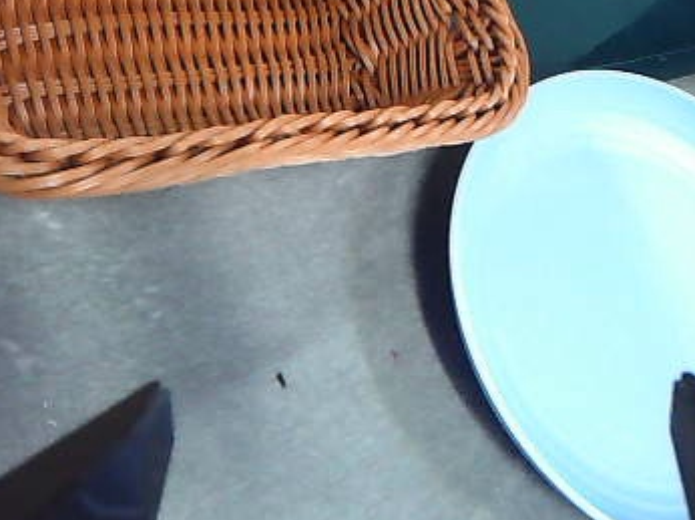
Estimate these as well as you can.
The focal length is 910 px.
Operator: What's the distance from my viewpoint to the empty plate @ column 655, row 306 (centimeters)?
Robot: Depth: 37.8 cm.
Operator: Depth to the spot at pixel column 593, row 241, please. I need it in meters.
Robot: The depth is 0.378 m.
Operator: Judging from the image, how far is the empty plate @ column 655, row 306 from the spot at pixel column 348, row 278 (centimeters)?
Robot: Around 13.7 cm.
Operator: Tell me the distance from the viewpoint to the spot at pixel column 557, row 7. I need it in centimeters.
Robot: I'd estimate 42.0 cm.
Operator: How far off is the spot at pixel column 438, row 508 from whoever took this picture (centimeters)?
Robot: It's roughly 31.6 cm from the lens.
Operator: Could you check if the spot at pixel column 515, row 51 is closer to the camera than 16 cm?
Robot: No
